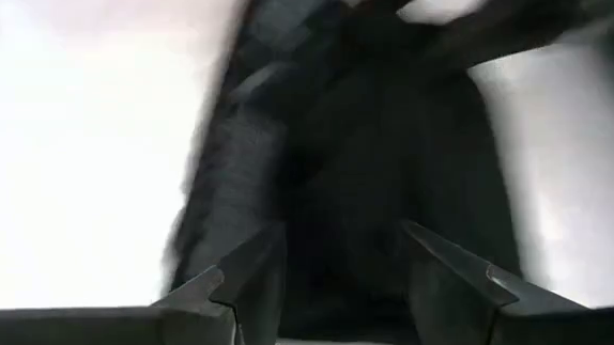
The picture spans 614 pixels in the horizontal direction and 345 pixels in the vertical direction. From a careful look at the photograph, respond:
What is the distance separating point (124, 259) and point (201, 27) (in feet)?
0.429

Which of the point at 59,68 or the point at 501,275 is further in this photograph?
the point at 59,68

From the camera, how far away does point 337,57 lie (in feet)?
0.739

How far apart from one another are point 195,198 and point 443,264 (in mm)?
121

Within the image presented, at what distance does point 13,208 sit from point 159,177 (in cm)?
5.5

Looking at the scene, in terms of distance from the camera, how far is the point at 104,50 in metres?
0.169

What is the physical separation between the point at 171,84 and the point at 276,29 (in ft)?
0.249

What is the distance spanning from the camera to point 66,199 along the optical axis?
0.467 feet

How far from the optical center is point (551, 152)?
0.291m

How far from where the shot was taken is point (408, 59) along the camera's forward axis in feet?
0.808

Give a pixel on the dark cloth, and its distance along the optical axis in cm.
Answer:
(392,143), 21.8 cm

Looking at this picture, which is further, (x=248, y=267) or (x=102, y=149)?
(x=102, y=149)

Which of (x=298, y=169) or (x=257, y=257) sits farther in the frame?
(x=298, y=169)

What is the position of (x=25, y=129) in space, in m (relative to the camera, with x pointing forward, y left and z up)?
(0.145, 0.118, 0.018)

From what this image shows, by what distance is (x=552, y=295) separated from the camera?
60mm

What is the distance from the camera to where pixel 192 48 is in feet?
0.621

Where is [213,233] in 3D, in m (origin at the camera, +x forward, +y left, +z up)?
(0.159, 0.043, -0.028)

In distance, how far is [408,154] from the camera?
0.220m
